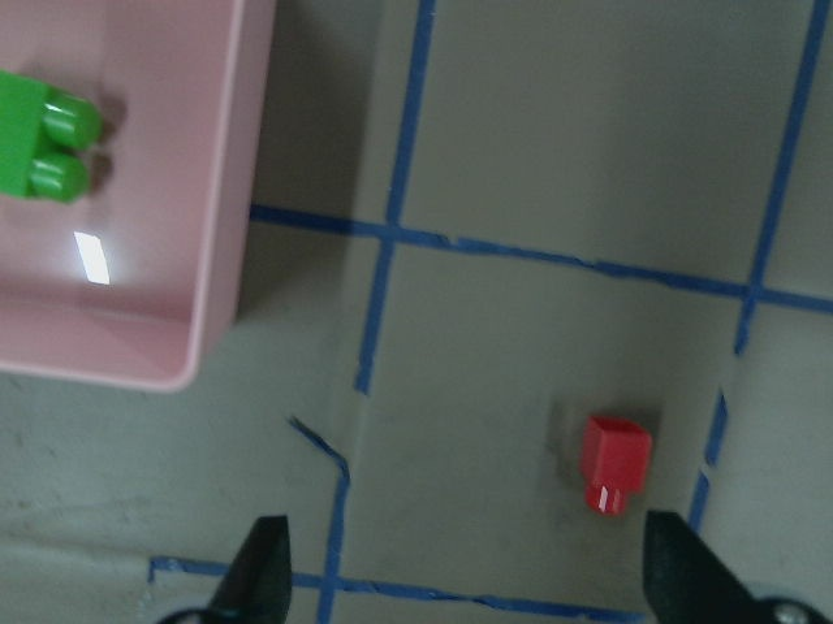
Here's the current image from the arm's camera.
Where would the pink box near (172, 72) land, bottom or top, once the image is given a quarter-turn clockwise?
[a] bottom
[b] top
[b]
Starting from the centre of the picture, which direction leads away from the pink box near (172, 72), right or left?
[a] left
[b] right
[b]
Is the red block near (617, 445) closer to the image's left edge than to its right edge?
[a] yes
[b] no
[b]
